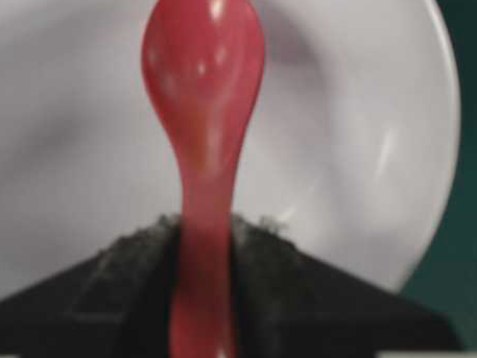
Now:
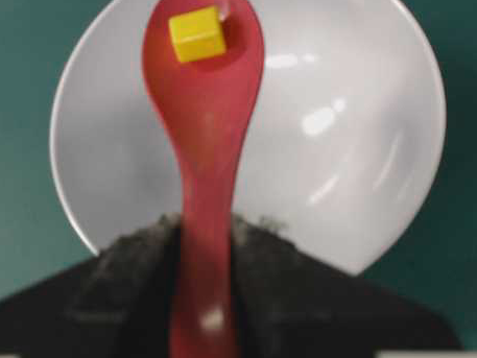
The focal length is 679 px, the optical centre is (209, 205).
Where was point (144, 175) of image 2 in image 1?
[58, 169]
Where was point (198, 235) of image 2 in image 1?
moved
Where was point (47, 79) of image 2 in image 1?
out of view
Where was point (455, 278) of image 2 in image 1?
[451, 281]
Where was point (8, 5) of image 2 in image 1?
out of view
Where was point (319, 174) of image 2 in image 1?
[286, 158]
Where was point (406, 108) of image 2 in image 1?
[403, 93]
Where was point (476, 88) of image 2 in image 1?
out of view
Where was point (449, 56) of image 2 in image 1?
out of view
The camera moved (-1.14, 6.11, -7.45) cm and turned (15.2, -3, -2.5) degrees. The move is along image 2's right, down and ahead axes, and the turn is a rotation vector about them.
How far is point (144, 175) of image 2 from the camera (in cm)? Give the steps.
Match in image 1: (58, 169)
Lens distortion: small
Corrected for the turn = (58, 169) rotated by (-15.2, 3, 2.5) degrees = (90, 345)
Shift in y = 345 - 175 = 170 px
Pixels from centre = 345 - 205 = 140 px
Depth = (focal length · move down - pixels from centre · move ahead) / shift = (679 · 6.11 - 140 · (-7.45)) / 170 = (4148.69 - (-1043)) / 170 = 5191.69 / 170 = 30.5 cm
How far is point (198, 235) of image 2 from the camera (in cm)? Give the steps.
Match in image 1: it moved, so can't triangulate
Estimated depth ≈ 16.1 cm
